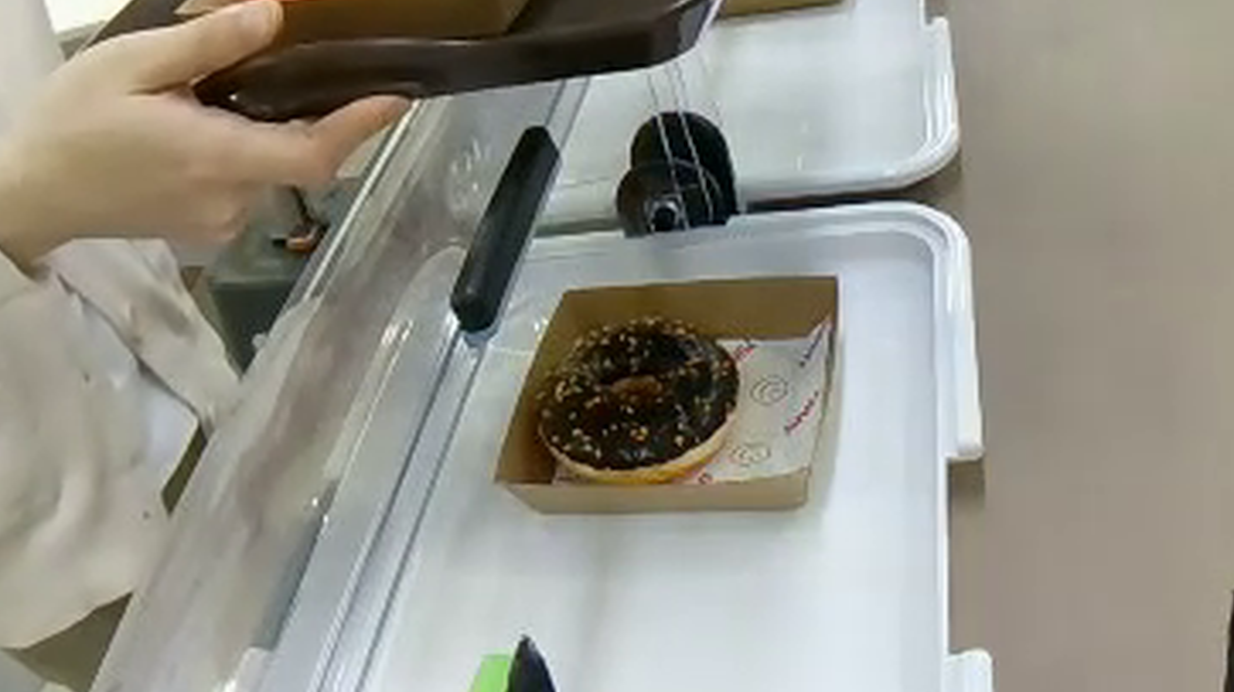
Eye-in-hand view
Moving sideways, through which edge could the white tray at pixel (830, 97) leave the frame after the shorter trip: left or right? Right
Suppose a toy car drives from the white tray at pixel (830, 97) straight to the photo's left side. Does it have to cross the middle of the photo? Yes
